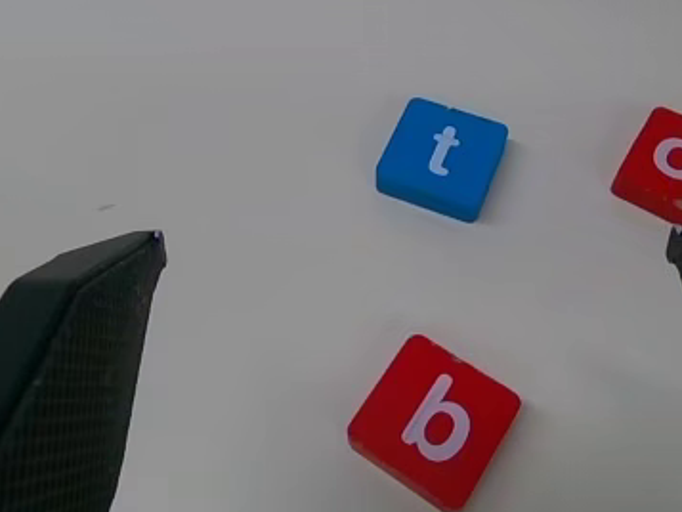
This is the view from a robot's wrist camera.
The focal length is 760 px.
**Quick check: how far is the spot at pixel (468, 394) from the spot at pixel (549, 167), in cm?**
8.5 cm

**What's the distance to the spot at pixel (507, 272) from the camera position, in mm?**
218 mm

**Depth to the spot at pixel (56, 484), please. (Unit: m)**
0.069 m

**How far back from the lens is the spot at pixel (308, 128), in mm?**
245 mm

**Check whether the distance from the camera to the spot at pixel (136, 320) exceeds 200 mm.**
no

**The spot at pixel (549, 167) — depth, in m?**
0.235 m

